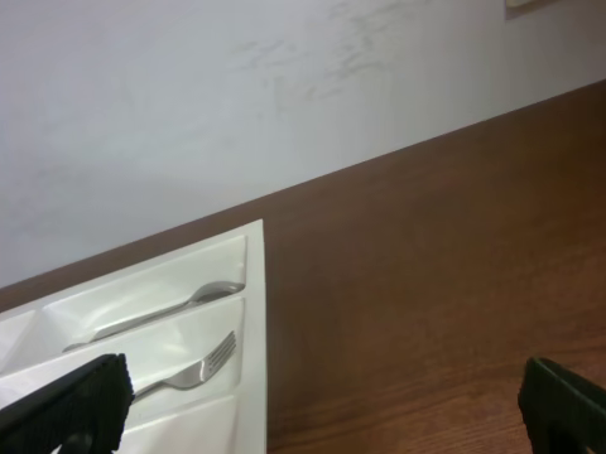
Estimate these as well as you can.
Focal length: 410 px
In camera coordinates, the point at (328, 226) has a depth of four hundred ninety-five millimetres.
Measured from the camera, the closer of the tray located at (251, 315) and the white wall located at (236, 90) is the tray.
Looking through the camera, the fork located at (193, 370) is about three hundred fifty-six millimetres away.
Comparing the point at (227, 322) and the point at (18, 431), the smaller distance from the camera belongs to the point at (18, 431).
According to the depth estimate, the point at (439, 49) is five hundred fifty-four millimetres from the camera.
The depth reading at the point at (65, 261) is six hundred seventy millimetres.
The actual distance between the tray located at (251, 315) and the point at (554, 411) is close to two hundred seventy-eight millimetres.
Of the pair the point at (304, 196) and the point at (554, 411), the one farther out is the point at (304, 196).
